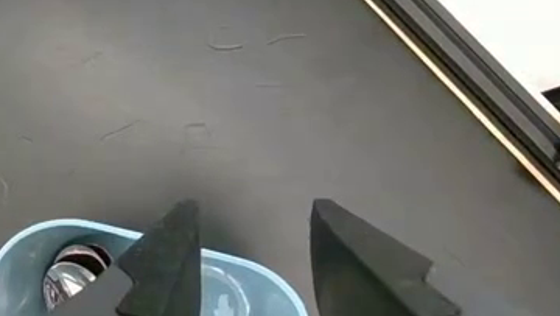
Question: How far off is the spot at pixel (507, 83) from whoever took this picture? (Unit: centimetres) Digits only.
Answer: 32.3

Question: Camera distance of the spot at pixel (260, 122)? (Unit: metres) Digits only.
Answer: 0.313

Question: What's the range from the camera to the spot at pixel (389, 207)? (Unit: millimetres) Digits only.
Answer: 322

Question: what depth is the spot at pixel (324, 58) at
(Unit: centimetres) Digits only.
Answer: 32.3

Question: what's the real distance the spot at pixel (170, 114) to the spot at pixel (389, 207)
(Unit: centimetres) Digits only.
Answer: 14.5

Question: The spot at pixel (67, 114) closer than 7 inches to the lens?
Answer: no

